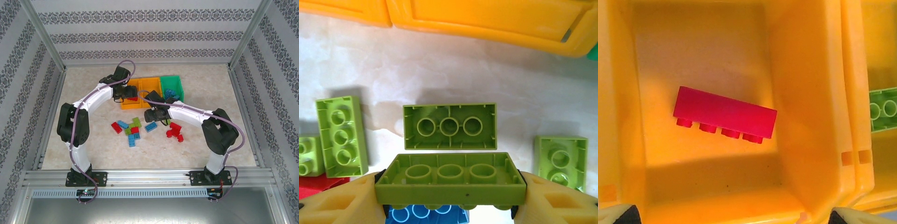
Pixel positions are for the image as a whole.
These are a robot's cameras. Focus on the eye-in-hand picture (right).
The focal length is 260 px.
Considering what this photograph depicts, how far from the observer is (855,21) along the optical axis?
0.456 feet

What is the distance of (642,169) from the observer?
166 millimetres

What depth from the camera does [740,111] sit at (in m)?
0.17

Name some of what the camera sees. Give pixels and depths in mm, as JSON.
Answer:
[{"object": "red brick", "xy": [724, 114], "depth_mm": 167}, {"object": "lime green brick", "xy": [889, 109], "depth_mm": 216}]

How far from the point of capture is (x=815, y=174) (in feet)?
0.51

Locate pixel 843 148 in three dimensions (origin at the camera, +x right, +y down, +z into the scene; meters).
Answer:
(0.049, 0.019, 0.136)

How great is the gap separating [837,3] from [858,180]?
0.09 meters

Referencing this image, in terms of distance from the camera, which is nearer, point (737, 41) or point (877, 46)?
point (737, 41)

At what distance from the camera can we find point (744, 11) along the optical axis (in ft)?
0.67

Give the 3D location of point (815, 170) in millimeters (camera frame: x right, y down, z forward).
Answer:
(39, 34, 154)

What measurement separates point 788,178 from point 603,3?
155mm

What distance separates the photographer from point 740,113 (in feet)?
0.56

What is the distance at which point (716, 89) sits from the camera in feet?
0.64

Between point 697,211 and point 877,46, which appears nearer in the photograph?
point 697,211

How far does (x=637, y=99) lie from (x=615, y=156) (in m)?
0.07

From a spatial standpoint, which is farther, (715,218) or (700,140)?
(700,140)

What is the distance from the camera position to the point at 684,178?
186 mm

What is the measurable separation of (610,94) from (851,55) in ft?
0.39
